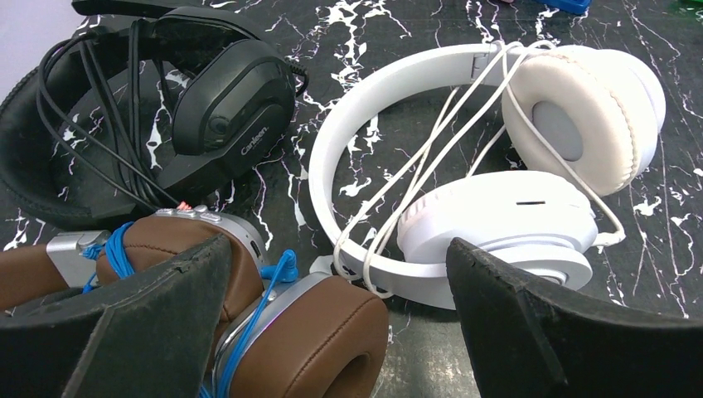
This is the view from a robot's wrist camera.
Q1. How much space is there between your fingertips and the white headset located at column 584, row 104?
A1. 5.5 inches.

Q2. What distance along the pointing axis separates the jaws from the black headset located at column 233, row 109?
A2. 2.9 inches.

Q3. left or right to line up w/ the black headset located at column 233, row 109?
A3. Left.

